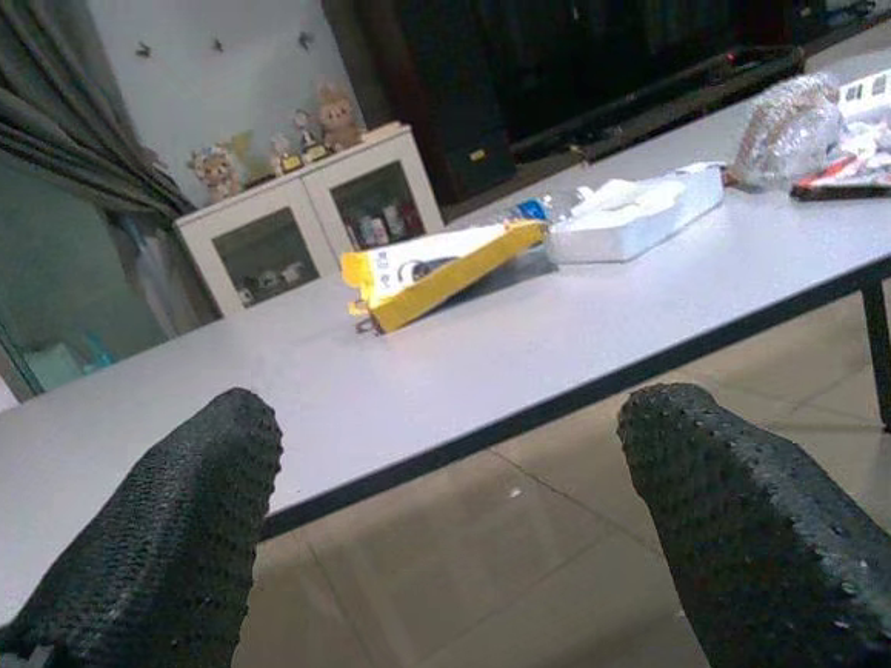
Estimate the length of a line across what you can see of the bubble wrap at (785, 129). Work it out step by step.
Real size ~ 7.3 cm
Edges: (752, 118), (833, 145)
Apparent size = sqrt((833 - 752)**2 + (145 - 118)**2) = 85 px
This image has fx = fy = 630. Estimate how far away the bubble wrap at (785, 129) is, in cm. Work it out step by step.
Distance from the camera = focal length * real size / apparent size = 630 * 7.3 / 85 = 54.1 cm
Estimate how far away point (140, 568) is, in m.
0.06
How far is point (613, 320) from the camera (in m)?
0.43
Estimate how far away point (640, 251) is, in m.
0.53
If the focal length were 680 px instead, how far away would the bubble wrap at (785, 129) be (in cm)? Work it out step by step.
Distance from the camera = focal length * real size / apparent size = 680 * 7.3 / 85 = 58.4 cm
